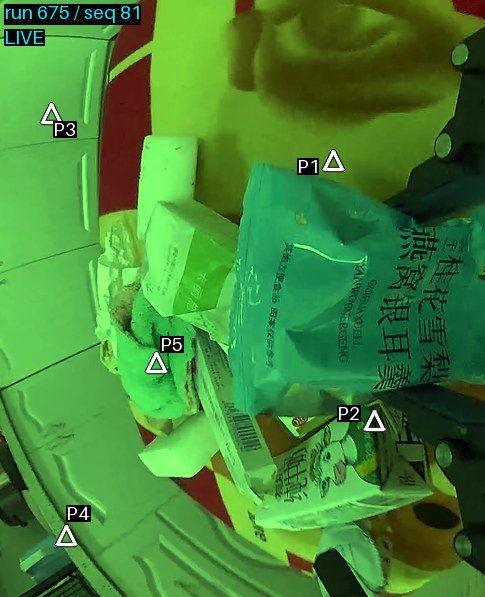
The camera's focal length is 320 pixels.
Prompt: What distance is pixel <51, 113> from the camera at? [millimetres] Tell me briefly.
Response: Estimated at 969 mm.

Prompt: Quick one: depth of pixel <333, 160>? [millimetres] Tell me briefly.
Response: About 134 mm from the camera.

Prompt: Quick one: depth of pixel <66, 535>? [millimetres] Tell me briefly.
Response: 539 mm from the camera.

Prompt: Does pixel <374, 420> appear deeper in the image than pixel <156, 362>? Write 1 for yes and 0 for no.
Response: 0

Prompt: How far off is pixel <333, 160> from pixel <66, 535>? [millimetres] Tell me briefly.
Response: Just about 885 mm.

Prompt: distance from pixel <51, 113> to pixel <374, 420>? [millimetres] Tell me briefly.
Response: They're about 1422 mm apart.

